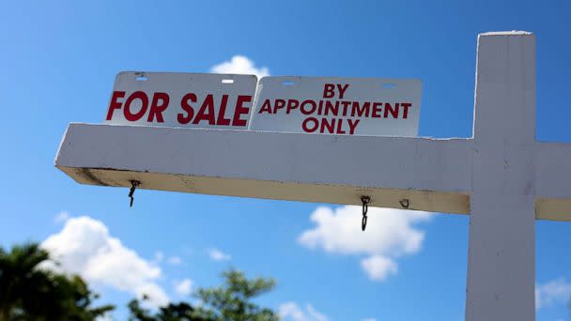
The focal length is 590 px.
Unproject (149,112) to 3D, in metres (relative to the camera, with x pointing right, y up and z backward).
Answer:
(-1.14, 0.41, -5.00)

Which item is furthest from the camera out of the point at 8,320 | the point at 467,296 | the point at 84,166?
the point at 8,320

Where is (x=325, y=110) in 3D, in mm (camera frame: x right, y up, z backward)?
(327, 411, -4867)

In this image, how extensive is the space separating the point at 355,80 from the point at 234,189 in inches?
52.9

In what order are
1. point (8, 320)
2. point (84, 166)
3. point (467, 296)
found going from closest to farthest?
point (467, 296) < point (84, 166) < point (8, 320)

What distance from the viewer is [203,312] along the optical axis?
2058 cm

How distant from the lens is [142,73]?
17.0ft

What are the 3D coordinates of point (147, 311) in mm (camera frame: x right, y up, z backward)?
(-5093, -5579, -22000)

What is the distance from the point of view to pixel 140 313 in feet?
71.3

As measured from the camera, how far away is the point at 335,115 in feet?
15.8

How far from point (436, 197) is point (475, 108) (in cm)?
74

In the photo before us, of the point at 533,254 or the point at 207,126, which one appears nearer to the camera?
the point at 533,254

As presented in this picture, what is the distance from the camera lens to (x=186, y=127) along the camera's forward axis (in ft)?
16.1

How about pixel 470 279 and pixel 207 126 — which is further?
pixel 207 126

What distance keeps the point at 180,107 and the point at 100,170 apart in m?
0.84

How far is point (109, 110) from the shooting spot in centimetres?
506

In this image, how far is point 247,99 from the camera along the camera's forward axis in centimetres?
496

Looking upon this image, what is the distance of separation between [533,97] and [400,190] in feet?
4.00

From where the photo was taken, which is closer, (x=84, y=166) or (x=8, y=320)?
(x=84, y=166)

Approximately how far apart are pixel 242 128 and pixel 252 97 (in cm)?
30

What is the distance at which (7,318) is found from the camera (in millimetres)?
9266

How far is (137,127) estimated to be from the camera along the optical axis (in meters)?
4.77

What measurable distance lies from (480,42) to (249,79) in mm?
1888
